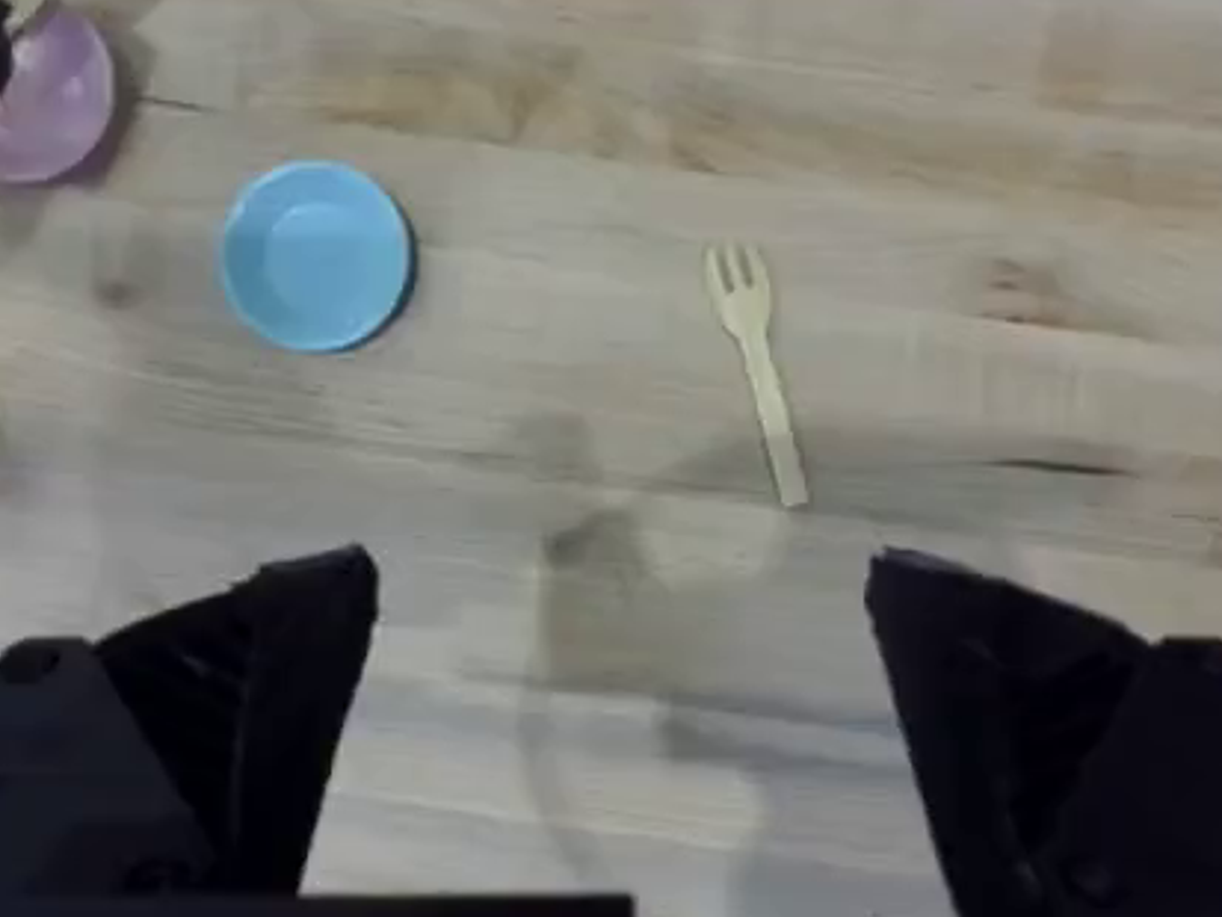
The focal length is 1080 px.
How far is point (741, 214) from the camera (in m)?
0.461
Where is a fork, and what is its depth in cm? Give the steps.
Pixel: (758, 359)
Opposite edges: (727, 244), (794, 508)
Span in the image = √((794 - 727)² + (508 - 244)²) = 272 px
True span ≈ 11.6 cm
Depth = focal length × true span / span in the image = 1080 × 11.6 / 272 = 46.1 cm
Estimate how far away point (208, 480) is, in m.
0.461
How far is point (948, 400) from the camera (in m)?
0.462
